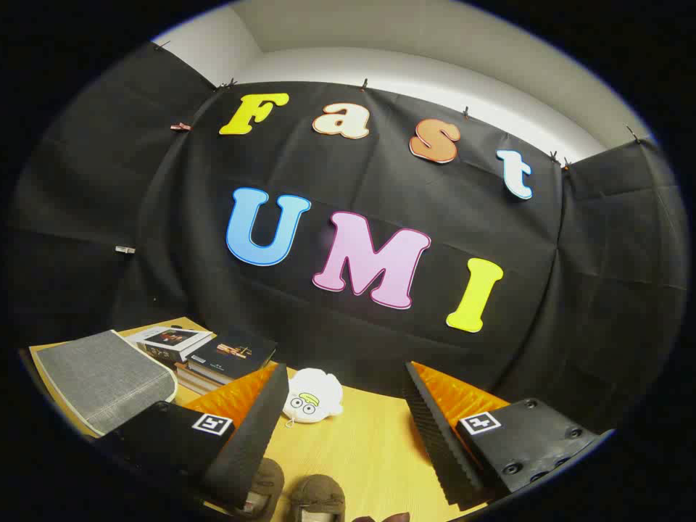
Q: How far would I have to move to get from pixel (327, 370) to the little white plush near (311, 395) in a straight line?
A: 37.1 cm.
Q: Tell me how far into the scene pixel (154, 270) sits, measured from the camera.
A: 86.9 cm.
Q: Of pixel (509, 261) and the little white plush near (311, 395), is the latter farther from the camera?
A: No.
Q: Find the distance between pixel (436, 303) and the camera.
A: 79.9 cm.
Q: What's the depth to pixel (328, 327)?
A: 82.6 cm.
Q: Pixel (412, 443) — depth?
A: 40.1 cm.
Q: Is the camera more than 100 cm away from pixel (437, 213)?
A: No.
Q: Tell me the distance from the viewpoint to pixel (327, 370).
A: 81.6 cm.
